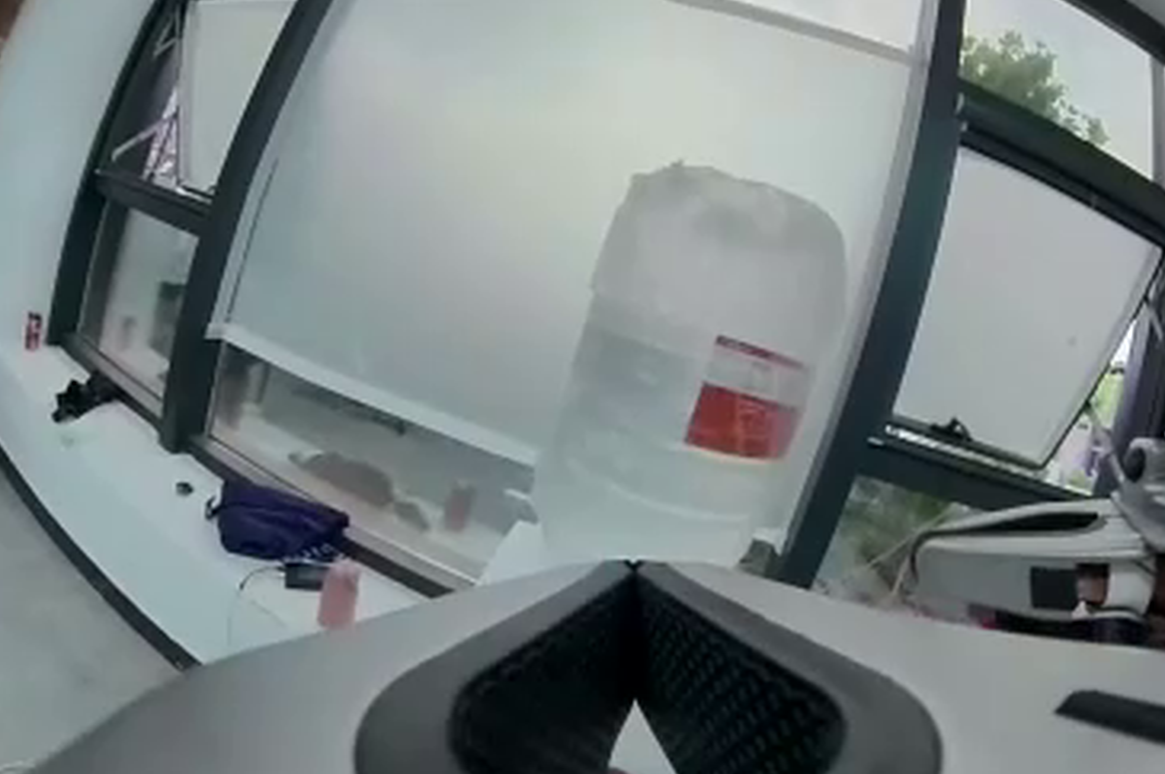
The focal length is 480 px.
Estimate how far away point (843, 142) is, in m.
1.031
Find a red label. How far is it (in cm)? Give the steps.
Position in the image: (744, 414)
Edge pixels: (733, 455), (764, 351)
Size in pixels = sqrt((764 - 733)^2 + (455 - 351)^2) = 109 px
Actual size ≈ 9.6 cm
Distance from the camera = focal length * actual size / size in pixels = 480 * 9.6 / 109 = 42.3 cm
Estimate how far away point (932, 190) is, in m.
0.927
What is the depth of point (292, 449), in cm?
114.8
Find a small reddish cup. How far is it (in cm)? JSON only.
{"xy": [340, 590], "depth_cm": 78.2}
